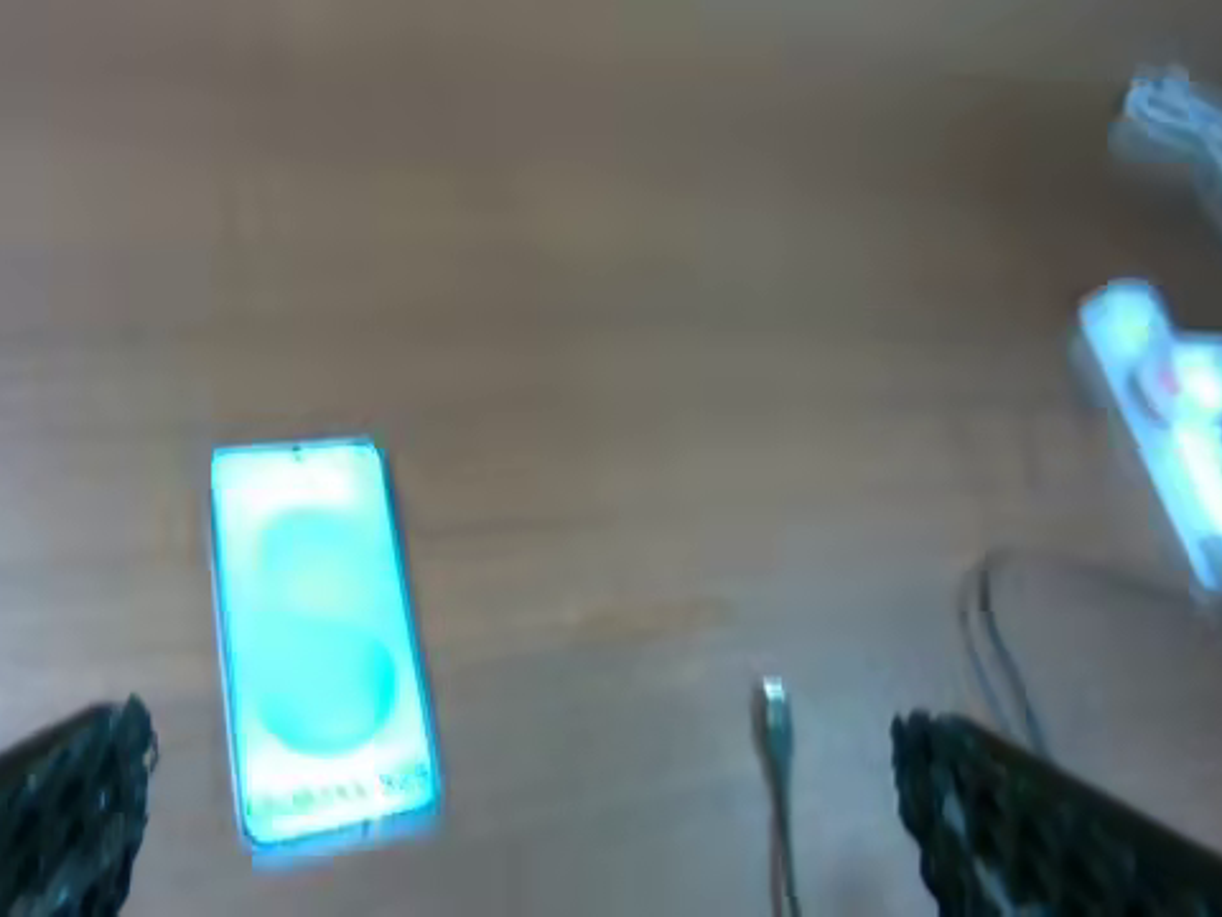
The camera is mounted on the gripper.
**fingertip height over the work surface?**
The drop is 23.2 cm.

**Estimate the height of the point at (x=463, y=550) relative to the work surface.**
Its height is 0.0 cm.

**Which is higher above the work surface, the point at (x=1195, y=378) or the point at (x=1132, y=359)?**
The point at (x=1195, y=378) is higher.

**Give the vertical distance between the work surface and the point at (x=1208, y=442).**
It's 2.6 cm up.

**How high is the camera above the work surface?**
The camera is at 32.7 cm.

